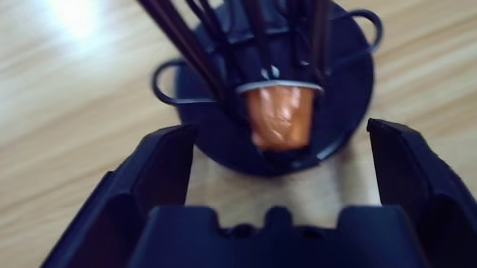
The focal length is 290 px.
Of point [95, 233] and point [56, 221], point [56, 221] is lower.
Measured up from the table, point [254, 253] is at 9.9 cm.
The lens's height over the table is 15.6 cm.
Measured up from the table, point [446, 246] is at 6.7 cm.
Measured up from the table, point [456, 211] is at 7.3 cm.
